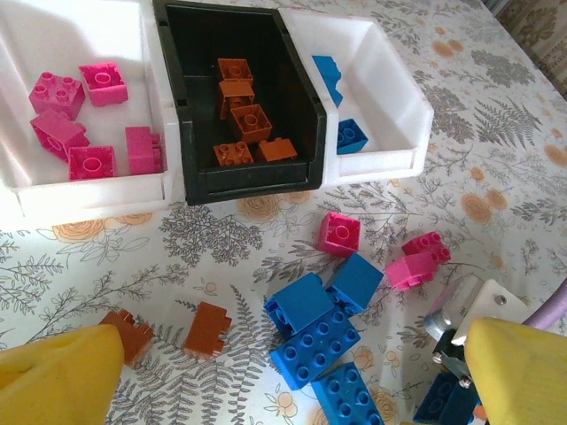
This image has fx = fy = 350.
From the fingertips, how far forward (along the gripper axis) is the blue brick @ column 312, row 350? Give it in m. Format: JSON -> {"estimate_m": 0.113}
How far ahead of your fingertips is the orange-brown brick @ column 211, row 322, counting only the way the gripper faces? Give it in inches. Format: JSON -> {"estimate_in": 4.2}
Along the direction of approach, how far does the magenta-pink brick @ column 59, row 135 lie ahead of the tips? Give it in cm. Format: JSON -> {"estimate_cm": 19.2}
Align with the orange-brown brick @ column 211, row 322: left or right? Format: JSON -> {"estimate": "left"}
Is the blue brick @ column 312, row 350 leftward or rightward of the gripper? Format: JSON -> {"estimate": "right"}
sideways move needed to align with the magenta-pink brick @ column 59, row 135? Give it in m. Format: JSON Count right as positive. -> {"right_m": -0.176}
